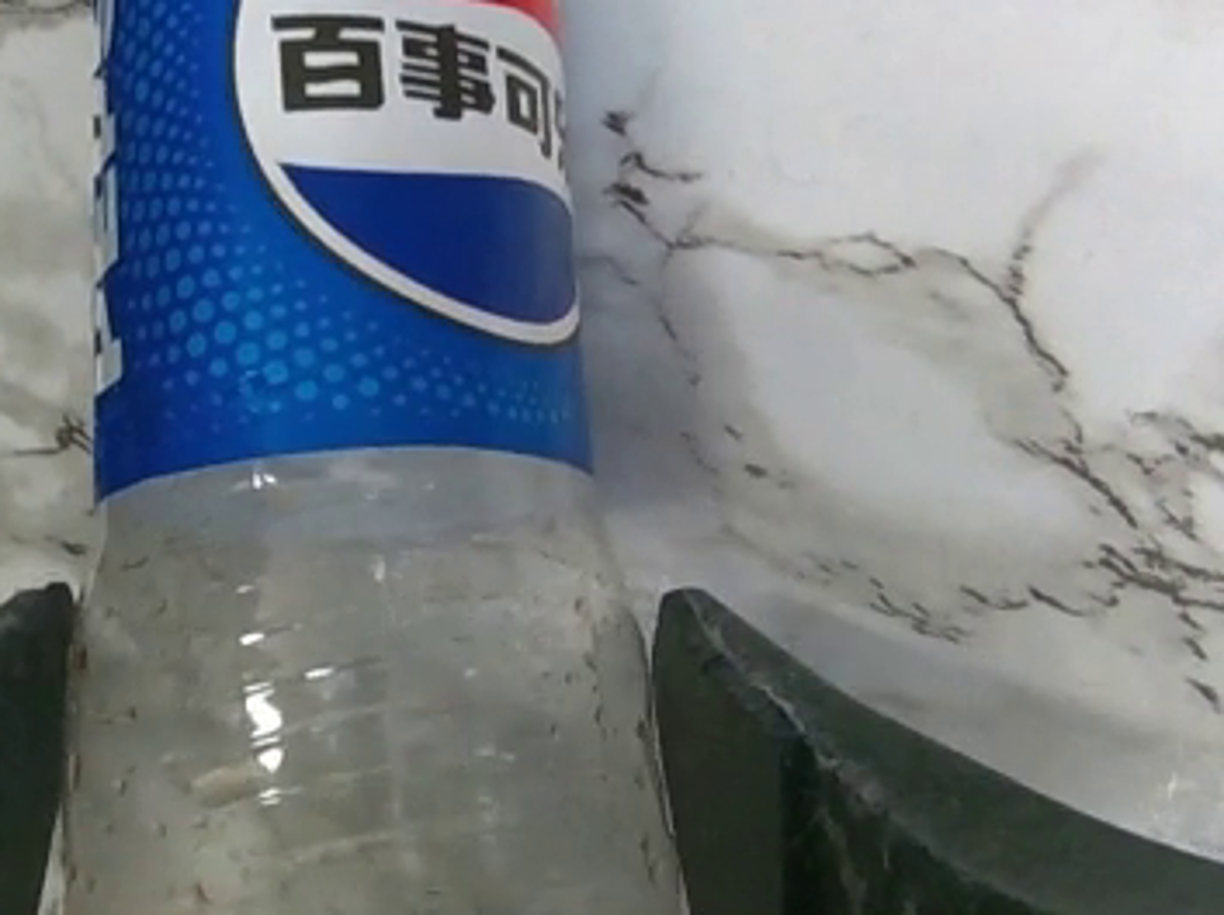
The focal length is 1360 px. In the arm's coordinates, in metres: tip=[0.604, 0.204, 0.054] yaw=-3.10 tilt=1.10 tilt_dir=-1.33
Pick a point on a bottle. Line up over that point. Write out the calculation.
Bottle: at (369, 861)
Going straight down, the gripper lands at: (370, 624)
Error right in the picture ≈ 0.012 m
Error up in the picture ≈ -0.023 m
Picture right, in the arm's axes = (cos(yaw), sin(yaw)) = (cos(-3.10), sin(-3.10)) = (-0.999, -0.042)
Picture up, in the arm's axes = (-sin(yaw), cos(yaw)) = (0.042, -0.999)
Move = error right * picture right + error up * picture up = 0.012 * (-0.999, -0.042) + (-0.023) * (0.042, -0.999) = (-0.013, 0.022) m
Target = tip + move = (0.604, 0.204) + (-0.013, 0.022) = (0.591, 0.226) m
Distance to move = sqrt((-0.013)^2 + 0.022^2) = 0.026 m
Lined up to begin with (within 0.02 m)? 0.026 >= 0.02, so no
